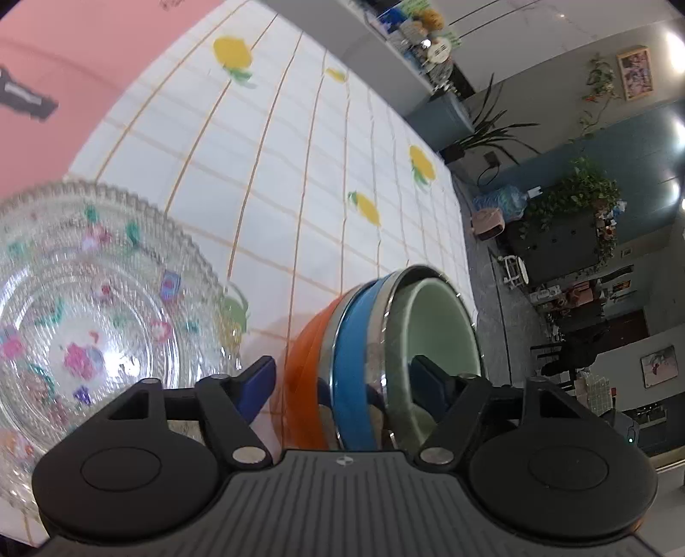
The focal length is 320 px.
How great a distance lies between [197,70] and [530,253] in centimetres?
284.7

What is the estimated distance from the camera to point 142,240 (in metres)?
0.15

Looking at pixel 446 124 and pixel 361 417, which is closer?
pixel 361 417

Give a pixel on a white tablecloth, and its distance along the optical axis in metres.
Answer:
(308, 180), 0.267 metres

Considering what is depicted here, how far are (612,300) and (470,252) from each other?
3.64 meters

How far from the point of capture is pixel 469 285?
50.0 centimetres

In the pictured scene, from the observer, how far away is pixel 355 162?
33.8 cm

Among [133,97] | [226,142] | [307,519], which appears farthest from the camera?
[226,142]

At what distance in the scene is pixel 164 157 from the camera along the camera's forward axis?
0.553 ft

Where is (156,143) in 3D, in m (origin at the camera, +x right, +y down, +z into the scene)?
(-0.119, -0.091, 0.166)

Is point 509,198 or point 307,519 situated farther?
point 509,198

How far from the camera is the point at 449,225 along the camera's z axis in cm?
50.3

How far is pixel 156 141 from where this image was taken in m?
0.17

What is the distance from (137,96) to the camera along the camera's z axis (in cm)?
15.8

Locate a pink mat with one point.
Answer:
(64,77)

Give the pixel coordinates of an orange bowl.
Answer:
(300, 377)

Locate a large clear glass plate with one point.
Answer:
(86,309)

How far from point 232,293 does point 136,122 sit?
13.3cm

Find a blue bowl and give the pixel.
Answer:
(351, 369)

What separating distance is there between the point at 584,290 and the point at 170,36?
16.061ft

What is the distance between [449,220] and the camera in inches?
20.07

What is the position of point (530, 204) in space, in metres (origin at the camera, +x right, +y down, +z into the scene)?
(1.491, -0.647, 2.167)

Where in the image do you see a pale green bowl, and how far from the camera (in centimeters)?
[441,326], 18.5 centimeters
